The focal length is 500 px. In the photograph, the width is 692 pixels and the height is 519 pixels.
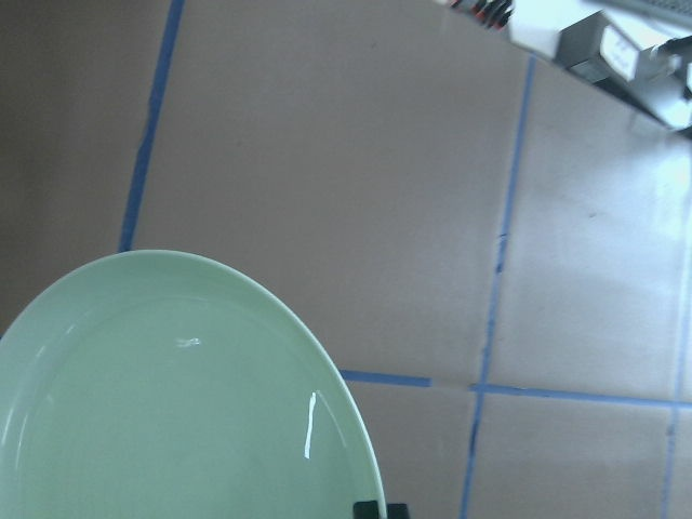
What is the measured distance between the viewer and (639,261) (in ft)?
2.449

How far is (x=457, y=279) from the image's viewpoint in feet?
1.867

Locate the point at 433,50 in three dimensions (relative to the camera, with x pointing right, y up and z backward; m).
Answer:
(0.096, 0.236, -0.559)

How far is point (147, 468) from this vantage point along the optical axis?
191mm

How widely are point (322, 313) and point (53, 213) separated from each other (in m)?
0.240

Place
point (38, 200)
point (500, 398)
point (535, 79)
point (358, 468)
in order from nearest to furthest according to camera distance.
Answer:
point (358, 468) → point (38, 200) → point (500, 398) → point (535, 79)

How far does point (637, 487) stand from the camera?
723 millimetres

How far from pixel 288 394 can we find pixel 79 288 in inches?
3.55

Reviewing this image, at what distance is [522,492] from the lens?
23.95 inches

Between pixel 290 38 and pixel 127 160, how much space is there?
0.635 ft

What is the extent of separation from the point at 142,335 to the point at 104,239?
0.230m

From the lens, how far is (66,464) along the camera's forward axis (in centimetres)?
19.2

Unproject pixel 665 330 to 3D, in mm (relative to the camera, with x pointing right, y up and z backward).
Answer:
(491, -105, -772)

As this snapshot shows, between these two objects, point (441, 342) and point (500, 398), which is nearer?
point (441, 342)

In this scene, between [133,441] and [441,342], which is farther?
[441,342]

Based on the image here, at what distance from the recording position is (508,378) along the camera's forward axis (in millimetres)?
603

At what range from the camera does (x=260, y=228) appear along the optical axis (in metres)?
0.457

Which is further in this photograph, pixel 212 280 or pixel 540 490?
pixel 540 490

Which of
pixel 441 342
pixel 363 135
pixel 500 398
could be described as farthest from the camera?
pixel 500 398

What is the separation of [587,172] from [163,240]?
0.564 meters

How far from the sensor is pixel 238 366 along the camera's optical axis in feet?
0.644

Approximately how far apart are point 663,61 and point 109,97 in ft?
2.501

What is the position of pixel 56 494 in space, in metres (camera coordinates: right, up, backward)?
(-0.110, -0.088, -0.190)
